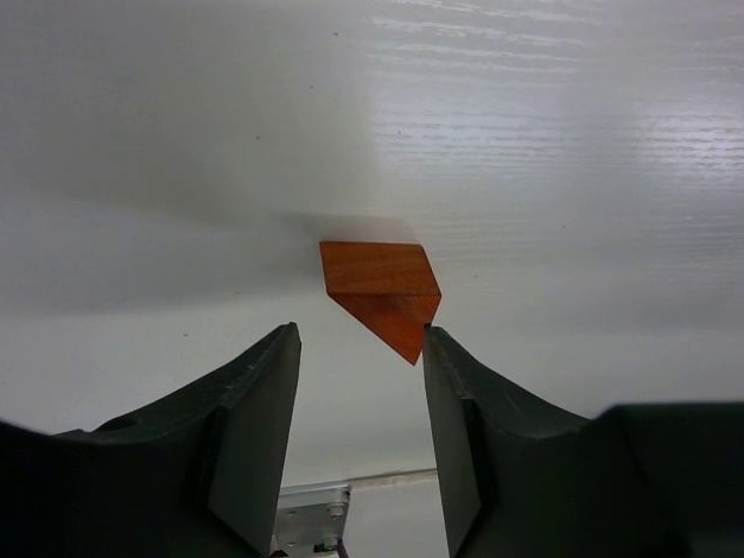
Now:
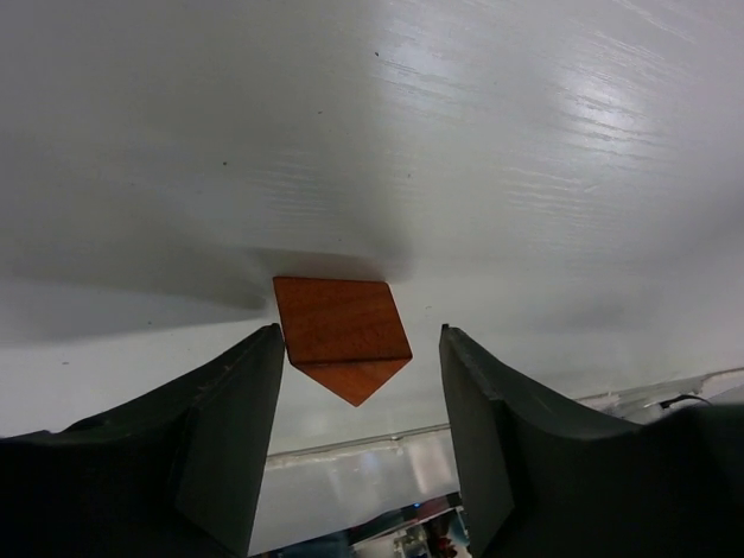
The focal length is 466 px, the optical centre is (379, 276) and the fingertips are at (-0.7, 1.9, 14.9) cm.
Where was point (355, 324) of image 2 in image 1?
[388, 271]
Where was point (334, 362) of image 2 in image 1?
[366, 296]
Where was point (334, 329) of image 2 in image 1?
[368, 273]
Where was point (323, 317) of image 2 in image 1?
[359, 266]
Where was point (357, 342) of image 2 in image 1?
[389, 283]
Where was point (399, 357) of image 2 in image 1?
[427, 295]
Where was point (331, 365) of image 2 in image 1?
[364, 299]
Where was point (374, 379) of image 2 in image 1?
[414, 322]
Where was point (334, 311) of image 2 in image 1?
[369, 263]
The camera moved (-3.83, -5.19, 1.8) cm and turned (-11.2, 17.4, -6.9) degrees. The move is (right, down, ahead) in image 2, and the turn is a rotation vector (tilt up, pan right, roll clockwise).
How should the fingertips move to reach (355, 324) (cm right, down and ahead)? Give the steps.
Match in image 1: (388, 271)
Lens distortion: small
Corrected for the turn = (388, 271) rotated by (11.2, -17.4, 6.9) degrees = (248, 168)
Shift in y = 168 - 324 = -156 px
Pixels from centre = 168 - 276 = -108 px
Depth = (focal length * move down - pixels from centre * move ahead) / shift = (466 * (-5.19) - (-108) * 1.8) / (-156) = (-2418.54 - (-194.4)) / (-156) = -2224.14 / (-156) = 14.3 cm
Right of the camera = (x - centre x) * depth / focal length = (355 - 379) * 14.3 / 466 = -0.7 cm
Down from the camera = (y - centre y) * depth / focal length = (324 - 276) * 14.3 / 466 = 1.5 cm
From the fingertips = (right, down, depth) - fingertips = (-0.7, 1.5, 14.3) - (-0.7, 1.9, 14.9) = (0.0, -0.4, -0.6) cm
Between the fingers? yes
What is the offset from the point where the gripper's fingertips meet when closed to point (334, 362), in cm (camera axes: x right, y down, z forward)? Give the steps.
Match in image 1: (366, 296)
Lens distortion: small
Corrected for the turn = (366, 296) rotated by (11.2, -17.4, 6.9) degrees = (221, 191)
Shift in y = 191 - 362 = -171 px
Pixels from centre = 191 - 276 = -85 px
Depth = (focal length * move down - pixels from centre * move ahead) / shift = (466 * (-5.19) - (-85) * 1.8) / (-171) = (-2418.54 - (-153)) / (-171) = -2265.54 / (-171) = 13.2 cm
Right of the camera = (x - centre x) * depth / focal length = (334 - 379) * 13.2 / 466 = -1.3 cm
Down from the camera = (y - centre y) * depth / focal length = (362 - 276) * 13.2 / 466 = 2.4 cm
From the fingertips = (right, down, depth) - fingertips = (-1.3, 2.4, 13.2) - (-0.7, 1.9, 14.9) = (-0.6, 0.5, -1.7) cm
Between the fingers? yes
